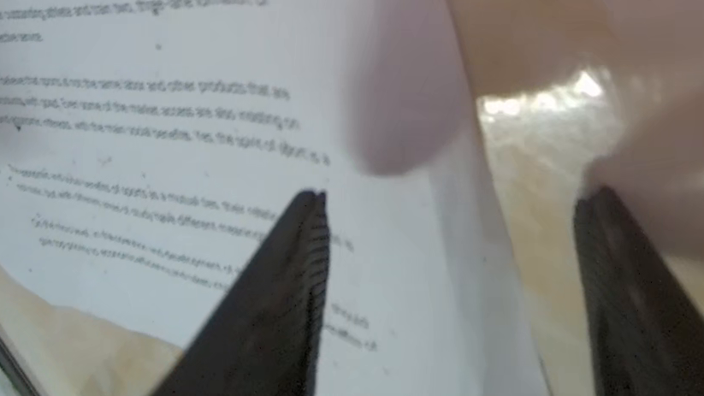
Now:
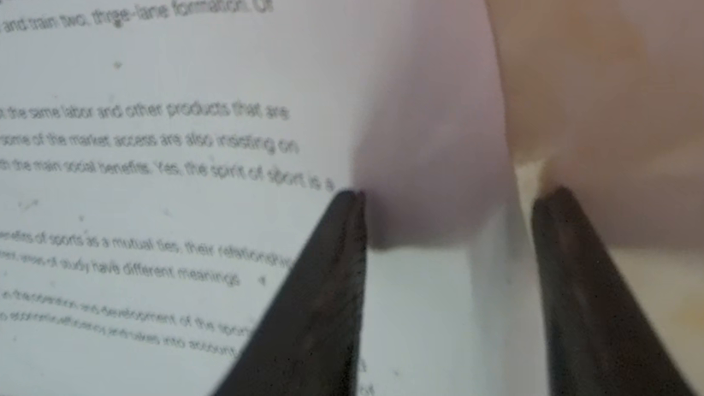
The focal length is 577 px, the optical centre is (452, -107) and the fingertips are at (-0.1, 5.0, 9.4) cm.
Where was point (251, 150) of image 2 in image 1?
[264, 126]
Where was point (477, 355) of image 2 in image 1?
[458, 331]
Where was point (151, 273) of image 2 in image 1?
[199, 225]
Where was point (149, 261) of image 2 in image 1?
[196, 215]
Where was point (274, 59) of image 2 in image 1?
[274, 47]
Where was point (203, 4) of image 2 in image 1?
out of view
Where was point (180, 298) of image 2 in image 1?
[223, 250]
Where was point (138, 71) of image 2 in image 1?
[174, 52]
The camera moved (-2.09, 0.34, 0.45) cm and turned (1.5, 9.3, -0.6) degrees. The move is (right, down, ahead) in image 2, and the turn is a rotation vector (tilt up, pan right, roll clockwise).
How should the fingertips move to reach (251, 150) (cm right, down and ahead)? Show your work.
In image 1: (264, 126)
Lens distortion: small
With the camera's turn undone = (264, 126) rotated by (-1.5, -9.3, 0.6) degrees = (148, 159)
Disparity in x = 148 - 251 = -103 px
Pixels from centre = 148 - 452 = -304 px
Depth = (focal length * move right - pixels from centre * move ahead) / disparity = (577 * (-2.09) - (-304) * 0.45) / (-103) = (-1205.93 - (-136.8)) / (-103) = -1069.13 / (-103) = 10.4 cm
Right of the camera ~ -3.6 cm
Down from the camera ~ 4.3 cm
Offset = (right, down, depth) - fingertips = (-3.6, 4.3, 10.4) - (-0.1, 5.0, 9.4) = (-3.5, -0.7, 1.0) cm
Would the fingertips close on that exact spot? maybe
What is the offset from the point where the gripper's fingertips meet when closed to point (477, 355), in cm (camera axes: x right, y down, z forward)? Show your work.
In image 1: (458, 331)
Lens distortion: small
With the camera's turn undone = (458, 331) rotated by (-1.5, -9.3, 0.6) degrees = (358, 361)
Disparity in x = 358 - 477 = -119 px
Pixels from centre = 358 - 452 = -94 px
Depth = (focal length * move right - pixels from centre * move ahead) / disparity = (577 * (-2.09) - (-94) * 0.45) / (-119) = (-1205.93 - (-42.3)) / (-119) = -1163.63 / (-119) = 9.8 cm
Right of the camera ~ 0.4 cm
Down from the camera ~ 7.4 cm
Offset = (right, down, depth) - fingertips = (0.4, 7.4, 9.8) - (-0.1, 5.0, 9.4) = (0.5, 2.4, 0.4) cm
Would the fingertips close on that exact spot? no
